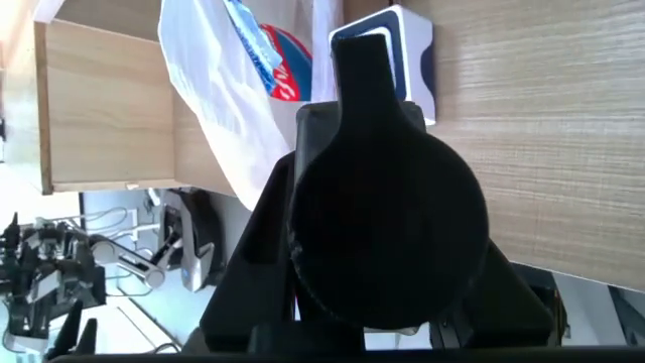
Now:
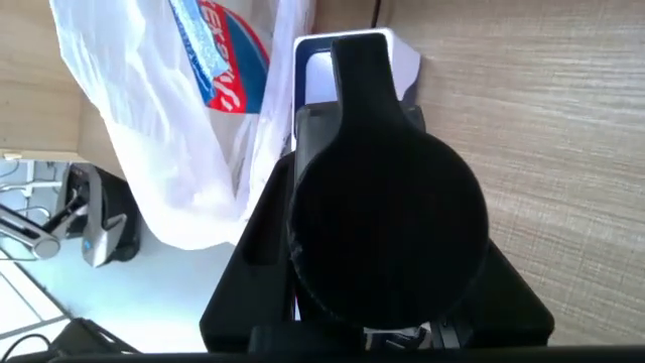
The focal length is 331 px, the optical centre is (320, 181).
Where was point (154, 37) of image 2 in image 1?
[227, 59]
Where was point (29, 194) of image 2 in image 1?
[136, 238]
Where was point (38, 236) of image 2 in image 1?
[148, 268]
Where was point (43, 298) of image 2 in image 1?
[155, 329]
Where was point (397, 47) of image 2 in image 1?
[408, 22]
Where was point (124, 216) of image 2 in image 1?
[212, 244]
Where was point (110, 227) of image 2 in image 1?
[202, 255]
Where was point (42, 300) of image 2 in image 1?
[155, 331]
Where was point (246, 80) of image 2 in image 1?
[296, 75]
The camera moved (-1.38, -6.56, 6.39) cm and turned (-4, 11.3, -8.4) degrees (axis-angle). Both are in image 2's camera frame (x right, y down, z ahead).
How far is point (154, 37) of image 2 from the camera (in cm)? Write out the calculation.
Match in image 1: (227, 59)
Lens distortion: small
Corrected for the turn = (227, 59) rotated by (4, -11.3, 8.4) degrees = (171, 3)
Shift in y = 3 - 37 = -34 px
Pixels from centre = 3 - 181 = -178 px
Depth = (focal length * move down - pixels from centre * move ahead) / shift = (331 * (-6.56) - (-178) * 6.39) / (-34) = (-2171.36 - (-1137.42)) / (-34) = -1033.94 / (-34) = 30.4 cm
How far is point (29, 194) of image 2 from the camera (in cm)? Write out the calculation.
Match in image 1: (136, 238)
Lens distortion: small
Corrected for the turn = (136, 238) rotated by (4, -11.3, 8.4) degrees = (35, 185)
Shift in y = 185 - 194 = -9 px, too small to triangulate
Estimated depth ~ 208.1 cm
